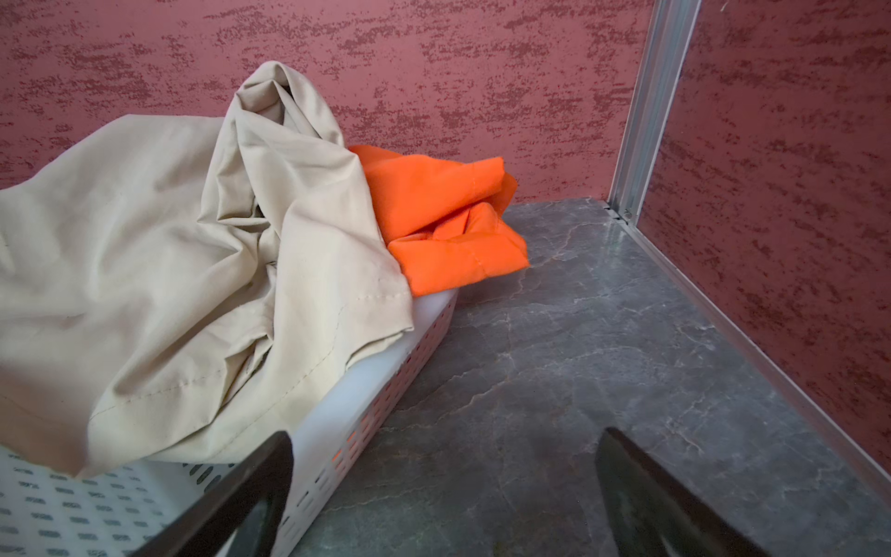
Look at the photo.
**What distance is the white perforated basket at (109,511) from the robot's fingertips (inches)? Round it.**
8 inches

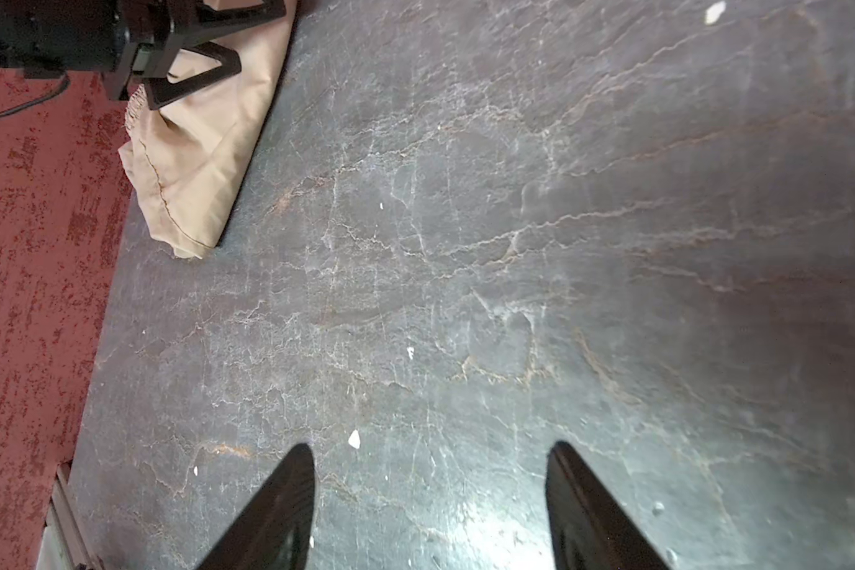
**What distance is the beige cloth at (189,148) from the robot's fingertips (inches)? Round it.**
15 inches

